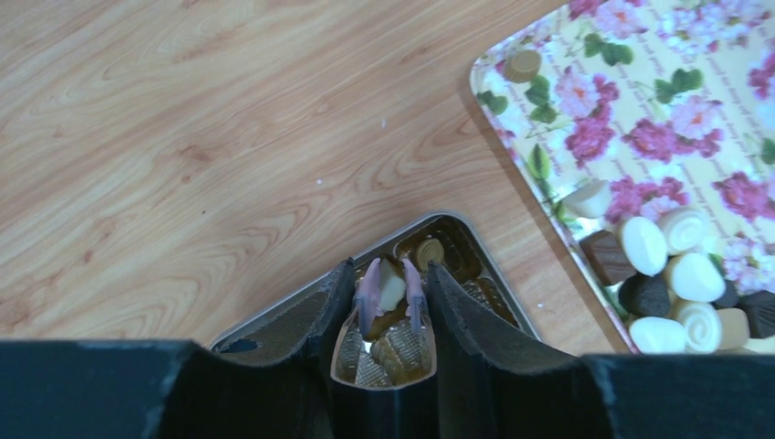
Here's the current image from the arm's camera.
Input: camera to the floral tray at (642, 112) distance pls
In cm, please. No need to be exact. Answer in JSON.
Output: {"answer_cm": 28}
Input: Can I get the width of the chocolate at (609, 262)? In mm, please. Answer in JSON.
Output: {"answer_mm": 22}
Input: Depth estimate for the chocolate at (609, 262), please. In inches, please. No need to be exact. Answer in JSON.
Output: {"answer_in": 10}
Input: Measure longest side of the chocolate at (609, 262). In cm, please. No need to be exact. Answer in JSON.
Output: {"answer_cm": 4}
